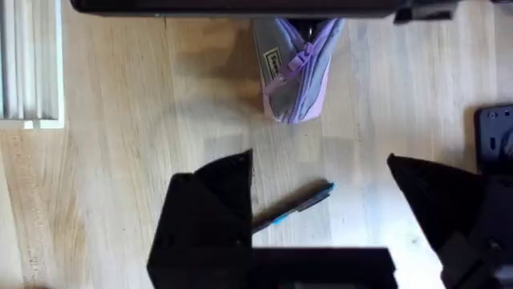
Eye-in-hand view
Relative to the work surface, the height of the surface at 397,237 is 0.0cm.
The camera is 37.8cm above the work surface.
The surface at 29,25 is 2.4cm above the work surface.
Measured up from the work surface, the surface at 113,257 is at 0.0cm.
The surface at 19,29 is 3.4cm above the work surface.
